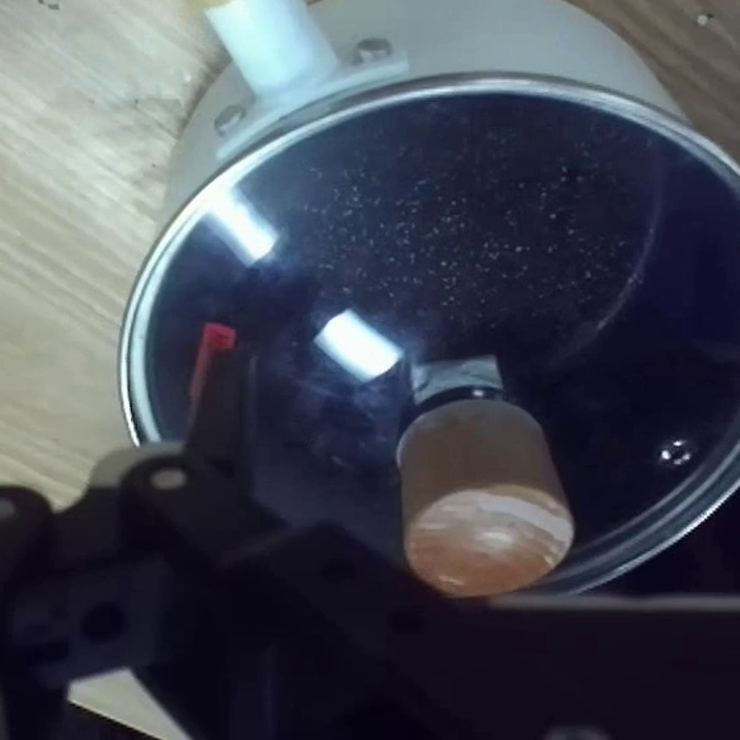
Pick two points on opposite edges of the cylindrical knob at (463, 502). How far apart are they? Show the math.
Physical size ≈ 3.6 cm
Endpoints: (403, 523), (555, 470)
Apparent size = √((555 − 403)² + (523 − 470)²) = 161 px
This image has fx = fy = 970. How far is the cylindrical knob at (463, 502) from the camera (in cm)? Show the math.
Depth = focal length × physical size ÷ apparent size = 970 × 3.6 ÷ 161 = 21.7 cm
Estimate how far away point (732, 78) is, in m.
0.285
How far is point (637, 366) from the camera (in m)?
0.254
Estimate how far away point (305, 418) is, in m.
0.245
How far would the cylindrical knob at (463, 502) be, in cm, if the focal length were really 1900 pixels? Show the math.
Depth = focal length × physical size ÷ apparent size = 1900 × 3.6 ÷ 161 = 42.5 cm
